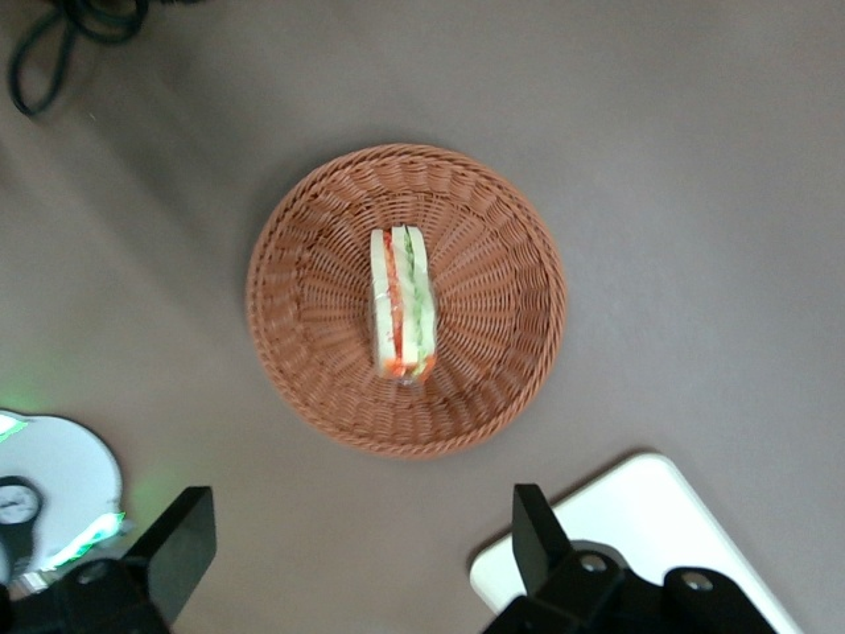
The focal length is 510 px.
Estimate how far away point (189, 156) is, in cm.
49.5
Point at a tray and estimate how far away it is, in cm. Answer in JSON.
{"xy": [647, 515], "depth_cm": 57.2}
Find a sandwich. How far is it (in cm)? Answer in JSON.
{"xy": [402, 304], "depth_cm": 42.4}
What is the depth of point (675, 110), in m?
0.47
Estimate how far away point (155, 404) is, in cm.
56.4
